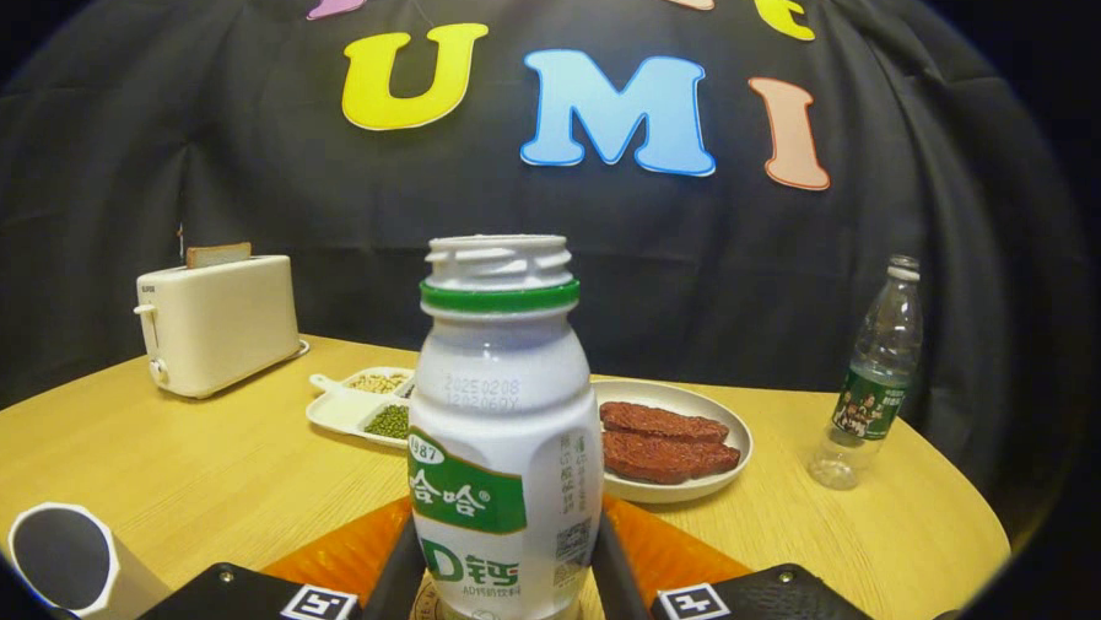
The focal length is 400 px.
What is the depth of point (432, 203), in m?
0.768
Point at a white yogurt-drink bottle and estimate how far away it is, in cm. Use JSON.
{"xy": [502, 461], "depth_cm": 8.5}
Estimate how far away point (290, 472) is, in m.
0.288
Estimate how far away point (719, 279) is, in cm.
67.8
